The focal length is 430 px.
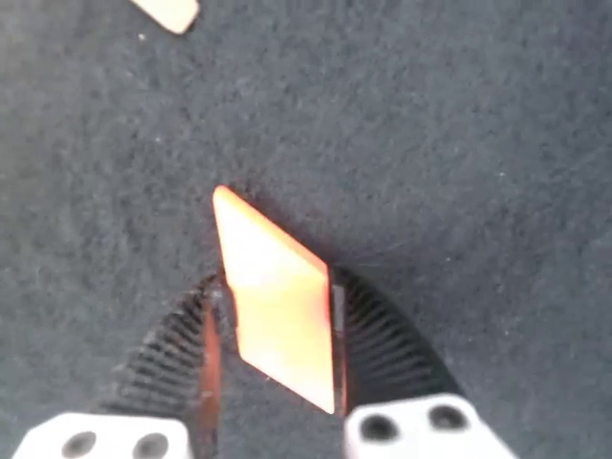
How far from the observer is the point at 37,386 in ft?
0.416

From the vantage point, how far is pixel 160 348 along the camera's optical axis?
95 mm

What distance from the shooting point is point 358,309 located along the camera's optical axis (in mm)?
105

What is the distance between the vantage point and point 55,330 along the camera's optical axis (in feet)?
0.391

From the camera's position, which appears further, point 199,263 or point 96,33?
point 199,263

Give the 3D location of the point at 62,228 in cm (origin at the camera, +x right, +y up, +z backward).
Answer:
(-5.8, -0.1, -10.7)

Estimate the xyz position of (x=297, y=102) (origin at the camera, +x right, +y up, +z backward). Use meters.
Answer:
(-0.001, 0.026, -0.095)

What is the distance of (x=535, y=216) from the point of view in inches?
4.19

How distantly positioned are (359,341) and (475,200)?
44 millimetres

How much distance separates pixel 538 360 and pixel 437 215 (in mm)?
56

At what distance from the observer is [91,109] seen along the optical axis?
0.096m

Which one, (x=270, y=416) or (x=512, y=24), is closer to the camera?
(x=512, y=24)

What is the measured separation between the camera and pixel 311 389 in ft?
0.408

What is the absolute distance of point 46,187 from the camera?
0.103m

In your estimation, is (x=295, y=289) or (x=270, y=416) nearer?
(x=295, y=289)

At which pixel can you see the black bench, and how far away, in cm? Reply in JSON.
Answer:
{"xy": [460, 124], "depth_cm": 9.8}

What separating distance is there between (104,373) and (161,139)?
72 mm
